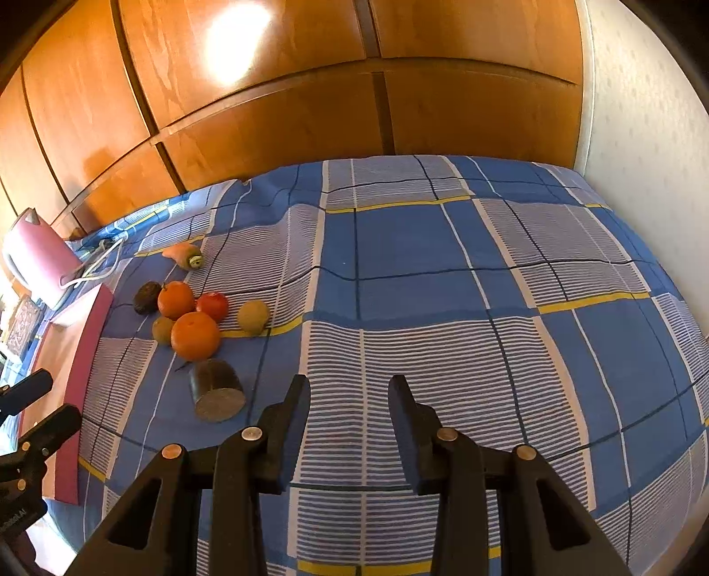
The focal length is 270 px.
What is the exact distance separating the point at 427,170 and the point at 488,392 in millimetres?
284

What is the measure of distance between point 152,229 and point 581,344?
59.0 cm

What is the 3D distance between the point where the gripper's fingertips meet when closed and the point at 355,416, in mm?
23

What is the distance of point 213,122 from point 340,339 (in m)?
0.42

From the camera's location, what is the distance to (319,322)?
181 mm

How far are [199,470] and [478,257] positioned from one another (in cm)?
23.7

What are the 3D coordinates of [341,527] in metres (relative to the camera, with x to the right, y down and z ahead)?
(-0.003, 0.106, 0.101)

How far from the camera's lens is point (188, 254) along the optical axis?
10.33 inches

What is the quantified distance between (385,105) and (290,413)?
0.42 metres

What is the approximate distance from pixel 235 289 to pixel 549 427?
27.2 centimetres

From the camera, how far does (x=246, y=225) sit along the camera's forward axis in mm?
310

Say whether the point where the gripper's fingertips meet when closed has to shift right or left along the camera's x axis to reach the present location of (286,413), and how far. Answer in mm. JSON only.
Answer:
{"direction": "left", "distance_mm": 23}

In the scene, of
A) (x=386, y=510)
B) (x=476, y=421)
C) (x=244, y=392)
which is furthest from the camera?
(x=244, y=392)

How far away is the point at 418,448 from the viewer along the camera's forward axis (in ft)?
0.23

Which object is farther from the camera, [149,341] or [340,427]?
[149,341]

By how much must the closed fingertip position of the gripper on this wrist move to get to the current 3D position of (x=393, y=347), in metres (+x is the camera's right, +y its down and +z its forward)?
(0.028, -0.012, 0.045)

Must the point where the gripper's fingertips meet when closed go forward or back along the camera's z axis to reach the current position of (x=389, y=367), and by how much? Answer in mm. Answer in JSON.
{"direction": "forward", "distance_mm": 36}

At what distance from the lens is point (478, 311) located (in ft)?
0.59

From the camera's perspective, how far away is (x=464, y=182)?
28.6 centimetres

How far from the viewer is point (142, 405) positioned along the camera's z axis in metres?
0.17

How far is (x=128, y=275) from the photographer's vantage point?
0.31 m

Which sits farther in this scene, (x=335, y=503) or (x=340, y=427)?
(x=340, y=427)

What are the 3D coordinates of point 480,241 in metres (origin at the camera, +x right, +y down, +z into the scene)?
(0.121, -0.062, 0.224)

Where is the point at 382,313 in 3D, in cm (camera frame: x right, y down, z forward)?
(2.4, 0.3, 19.4)

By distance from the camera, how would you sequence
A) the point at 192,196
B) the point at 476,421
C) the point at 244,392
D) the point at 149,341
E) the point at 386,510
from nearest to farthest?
the point at 386,510, the point at 476,421, the point at 244,392, the point at 149,341, the point at 192,196

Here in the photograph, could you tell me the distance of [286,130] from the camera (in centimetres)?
35.2

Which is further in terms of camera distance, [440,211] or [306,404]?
[440,211]
